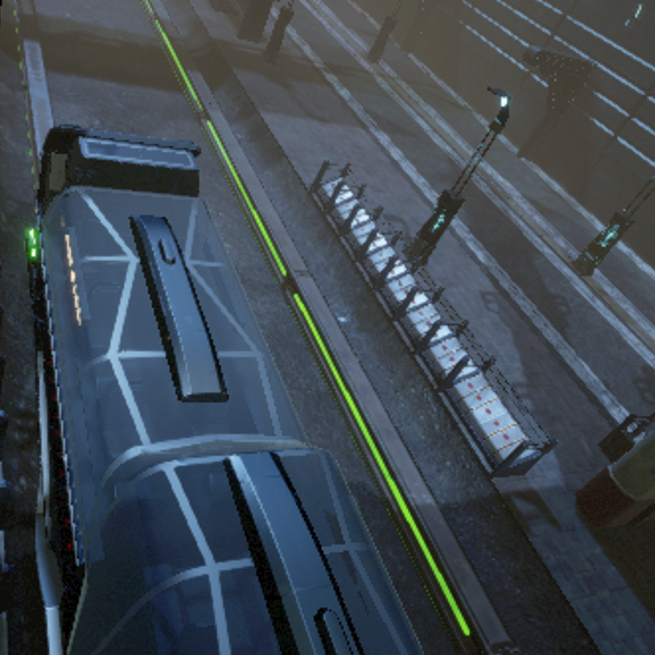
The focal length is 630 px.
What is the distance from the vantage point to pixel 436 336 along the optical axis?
16902mm

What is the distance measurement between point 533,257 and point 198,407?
18330mm

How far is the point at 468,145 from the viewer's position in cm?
3036

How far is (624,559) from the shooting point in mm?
14754

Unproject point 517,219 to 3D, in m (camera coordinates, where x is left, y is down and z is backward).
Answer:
(-7.24, -4.33, -25.95)

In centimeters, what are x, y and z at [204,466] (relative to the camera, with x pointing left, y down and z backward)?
(171, 186, -857)

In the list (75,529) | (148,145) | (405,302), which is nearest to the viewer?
(75,529)

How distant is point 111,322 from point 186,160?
298 cm

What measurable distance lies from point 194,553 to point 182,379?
2310 millimetres

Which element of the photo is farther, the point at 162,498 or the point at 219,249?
the point at 219,249

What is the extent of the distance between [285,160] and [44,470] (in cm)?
1595

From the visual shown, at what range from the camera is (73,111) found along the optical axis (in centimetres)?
2086

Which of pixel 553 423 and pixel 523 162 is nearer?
pixel 553 423

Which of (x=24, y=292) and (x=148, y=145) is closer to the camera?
(x=148, y=145)

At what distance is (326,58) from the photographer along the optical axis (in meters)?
32.2

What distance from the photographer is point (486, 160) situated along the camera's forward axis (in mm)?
29649

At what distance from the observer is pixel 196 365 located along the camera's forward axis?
23.8ft

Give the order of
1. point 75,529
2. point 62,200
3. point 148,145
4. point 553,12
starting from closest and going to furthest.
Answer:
point 75,529 → point 62,200 → point 148,145 → point 553,12

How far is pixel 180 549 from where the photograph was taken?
25.4 feet

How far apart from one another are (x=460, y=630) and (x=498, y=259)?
13178 mm

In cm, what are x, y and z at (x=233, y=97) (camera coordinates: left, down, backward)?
(397, -969, -2549)

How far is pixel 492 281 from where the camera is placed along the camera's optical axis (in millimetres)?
21436

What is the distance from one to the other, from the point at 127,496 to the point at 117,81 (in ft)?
69.5
